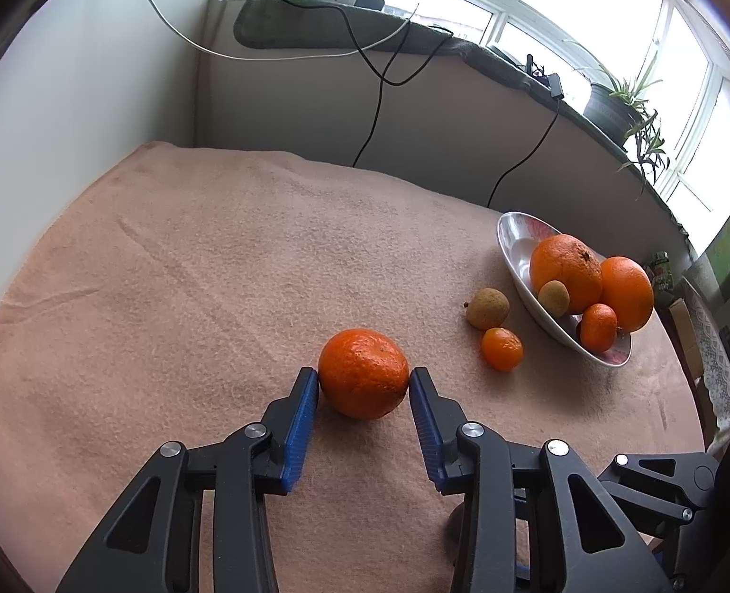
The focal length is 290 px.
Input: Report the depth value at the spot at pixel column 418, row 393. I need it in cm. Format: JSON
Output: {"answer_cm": 10.0}
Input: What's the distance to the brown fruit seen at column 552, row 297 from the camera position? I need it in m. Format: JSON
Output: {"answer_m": 0.174}
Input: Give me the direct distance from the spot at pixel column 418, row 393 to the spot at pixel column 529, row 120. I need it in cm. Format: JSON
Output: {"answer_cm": 47.3}
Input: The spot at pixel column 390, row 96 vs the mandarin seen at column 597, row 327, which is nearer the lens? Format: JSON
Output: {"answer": "mandarin seen at column 597, row 327"}
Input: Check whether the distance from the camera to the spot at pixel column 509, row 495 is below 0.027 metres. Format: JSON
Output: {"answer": false}
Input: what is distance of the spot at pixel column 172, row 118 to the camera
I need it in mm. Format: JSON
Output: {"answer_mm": 272}
